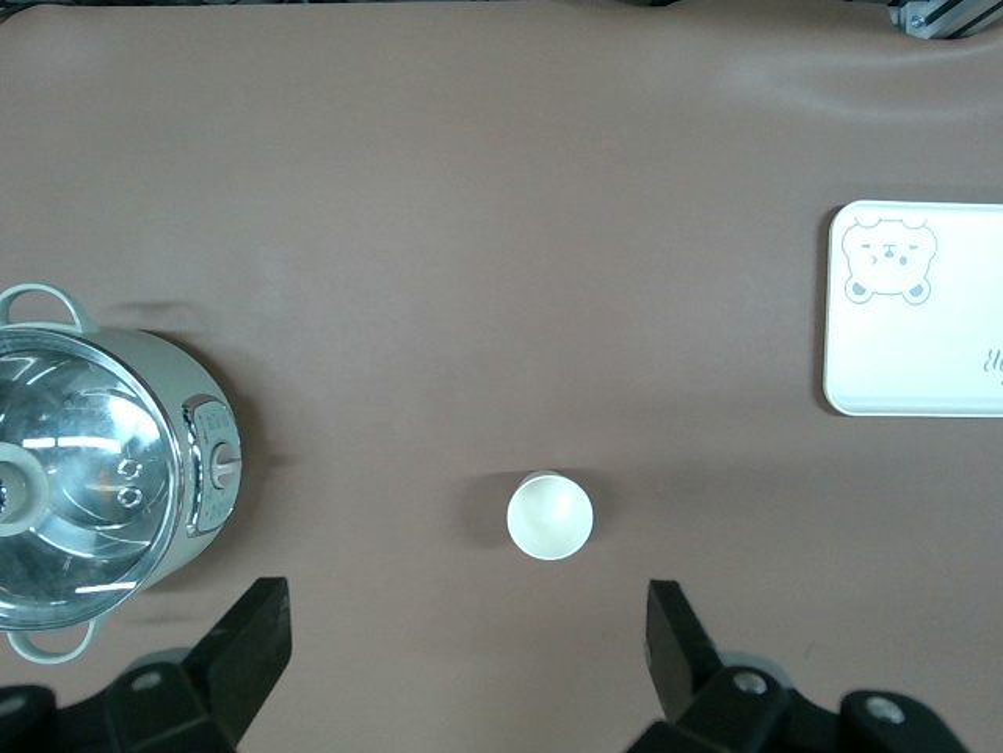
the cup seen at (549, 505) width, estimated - 77 mm
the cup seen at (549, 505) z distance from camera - 566 mm
